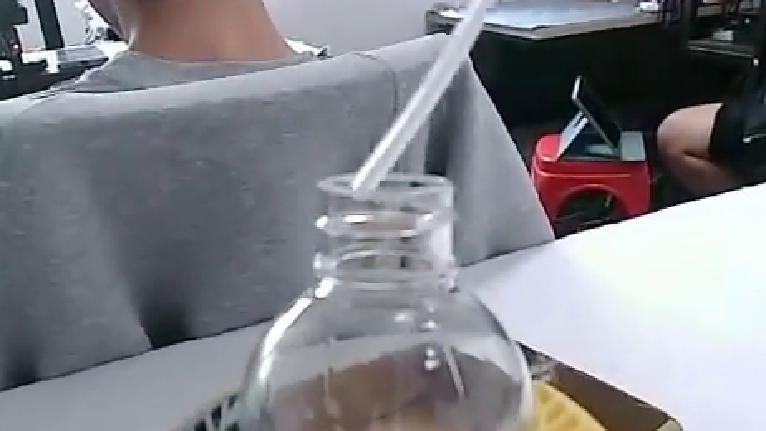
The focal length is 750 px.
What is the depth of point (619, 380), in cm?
39.8
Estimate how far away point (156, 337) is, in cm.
49.3
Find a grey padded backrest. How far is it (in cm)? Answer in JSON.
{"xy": [19, 242], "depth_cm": 42.7}
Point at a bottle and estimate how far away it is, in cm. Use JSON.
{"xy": [388, 397], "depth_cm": 9.7}
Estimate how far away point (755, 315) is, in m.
0.432
